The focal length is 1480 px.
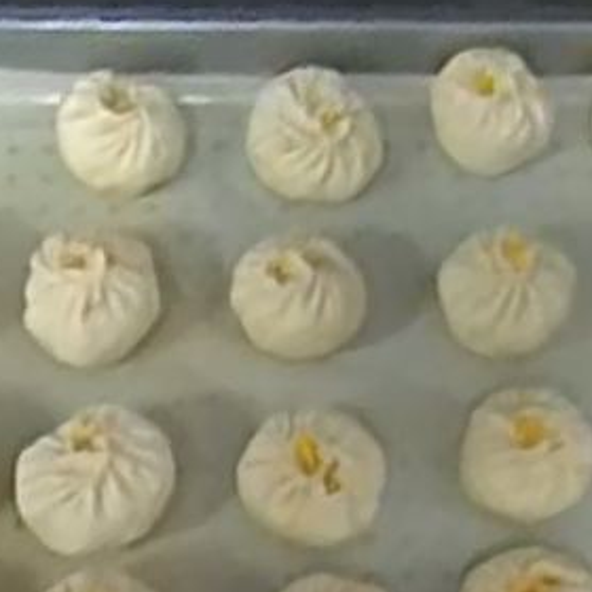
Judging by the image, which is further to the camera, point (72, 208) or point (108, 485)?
point (72, 208)

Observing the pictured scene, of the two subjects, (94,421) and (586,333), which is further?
(586,333)

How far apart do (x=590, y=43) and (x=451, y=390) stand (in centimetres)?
20.9

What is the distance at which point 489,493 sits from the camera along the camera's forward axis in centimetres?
63.3

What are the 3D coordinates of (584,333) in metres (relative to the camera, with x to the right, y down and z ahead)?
(0.140, 0.018, 0.714)

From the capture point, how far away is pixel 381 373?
698 millimetres

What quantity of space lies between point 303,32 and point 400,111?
64 millimetres

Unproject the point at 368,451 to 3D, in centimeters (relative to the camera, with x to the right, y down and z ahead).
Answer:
(3.2, 6.8, 64.2)

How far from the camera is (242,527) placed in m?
0.656

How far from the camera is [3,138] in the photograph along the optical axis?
0.777 metres

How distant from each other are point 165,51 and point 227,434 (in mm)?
214

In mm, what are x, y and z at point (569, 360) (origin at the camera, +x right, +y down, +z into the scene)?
(132, 31, 705)

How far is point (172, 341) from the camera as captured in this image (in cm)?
70.9

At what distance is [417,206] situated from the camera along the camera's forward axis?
0.748 m

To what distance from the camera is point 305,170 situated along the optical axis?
728 mm

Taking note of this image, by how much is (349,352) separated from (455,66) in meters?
0.156

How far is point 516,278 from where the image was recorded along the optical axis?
2.219 ft

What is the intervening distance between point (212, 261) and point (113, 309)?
0.258 ft

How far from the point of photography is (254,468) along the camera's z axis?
0.635 m

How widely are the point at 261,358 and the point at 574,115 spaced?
0.217 metres
